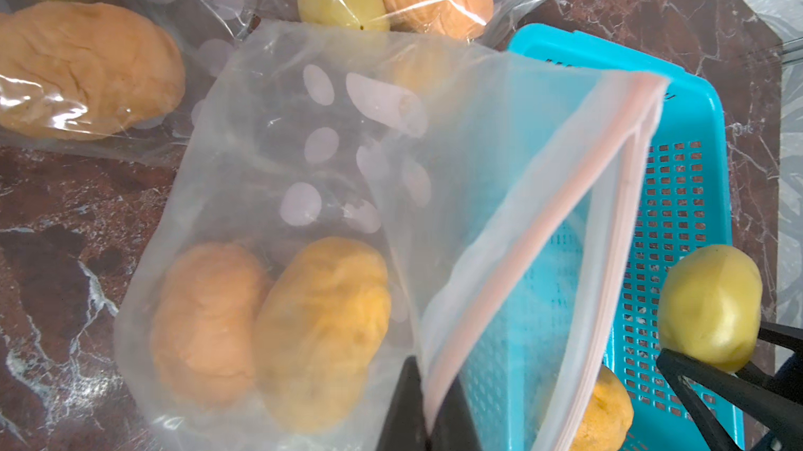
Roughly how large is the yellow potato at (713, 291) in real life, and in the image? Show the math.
Physical size ≈ 7.3 cm
Endpoints: (700, 360), (722, 245)
Apparent size = √((722 - 700)² + (360 - 245)²) = 117 px
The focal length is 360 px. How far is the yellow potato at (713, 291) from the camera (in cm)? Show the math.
Depth = focal length × physical size / apparent size = 360 × 7.3 / 117 = 22.5 cm
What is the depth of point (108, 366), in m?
0.21
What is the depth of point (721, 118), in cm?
34.2
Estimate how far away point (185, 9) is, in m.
0.24
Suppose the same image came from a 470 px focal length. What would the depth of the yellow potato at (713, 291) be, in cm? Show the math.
Depth = focal length × physical size / apparent size = 470 × 7.3 / 117 = 29.3 cm
